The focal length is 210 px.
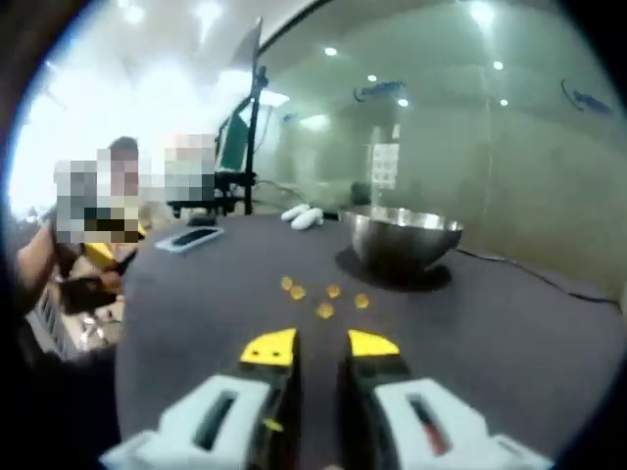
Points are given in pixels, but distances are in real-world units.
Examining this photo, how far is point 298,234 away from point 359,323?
1.139 feet

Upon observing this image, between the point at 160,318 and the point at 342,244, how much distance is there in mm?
377

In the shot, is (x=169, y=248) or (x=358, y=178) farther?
(x=358, y=178)

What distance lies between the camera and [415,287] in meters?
0.267

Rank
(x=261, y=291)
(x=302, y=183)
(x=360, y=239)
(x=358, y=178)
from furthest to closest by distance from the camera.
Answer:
(x=302, y=183)
(x=358, y=178)
(x=360, y=239)
(x=261, y=291)

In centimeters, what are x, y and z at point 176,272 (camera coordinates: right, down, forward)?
(-21.5, 5.2, 24.6)

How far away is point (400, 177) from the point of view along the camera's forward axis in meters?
0.650

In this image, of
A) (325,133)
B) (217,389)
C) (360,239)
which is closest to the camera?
(217,389)

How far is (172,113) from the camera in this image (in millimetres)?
1728

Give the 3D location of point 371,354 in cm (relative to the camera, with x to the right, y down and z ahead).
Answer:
(2.2, 5.3, 8.1)

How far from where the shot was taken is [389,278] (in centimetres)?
29.3

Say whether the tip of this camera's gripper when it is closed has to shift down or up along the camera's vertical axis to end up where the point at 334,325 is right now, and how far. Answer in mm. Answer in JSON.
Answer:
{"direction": "down", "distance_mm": 29}

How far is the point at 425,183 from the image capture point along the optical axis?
1.905ft

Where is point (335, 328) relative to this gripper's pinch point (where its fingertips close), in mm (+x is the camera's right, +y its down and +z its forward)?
(1, 30, 53)

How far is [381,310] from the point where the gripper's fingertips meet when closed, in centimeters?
10.2

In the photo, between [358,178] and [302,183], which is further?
[302,183]

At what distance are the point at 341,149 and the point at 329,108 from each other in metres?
0.231

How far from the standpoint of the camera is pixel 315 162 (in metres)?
0.969

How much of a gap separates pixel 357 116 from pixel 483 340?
0.837 m

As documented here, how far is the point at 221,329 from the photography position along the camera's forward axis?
0.522 ft

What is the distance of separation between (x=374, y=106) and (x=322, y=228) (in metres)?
0.517

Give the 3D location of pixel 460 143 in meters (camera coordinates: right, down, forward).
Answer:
(0.402, -0.273, 0.455)

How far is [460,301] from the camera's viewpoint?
0.224m

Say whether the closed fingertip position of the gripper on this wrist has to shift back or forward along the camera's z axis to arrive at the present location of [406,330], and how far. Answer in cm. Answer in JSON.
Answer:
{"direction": "forward", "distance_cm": 5.0}

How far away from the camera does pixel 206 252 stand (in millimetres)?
339

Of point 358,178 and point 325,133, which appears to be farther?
point 325,133

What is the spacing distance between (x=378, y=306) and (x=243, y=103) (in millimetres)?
791
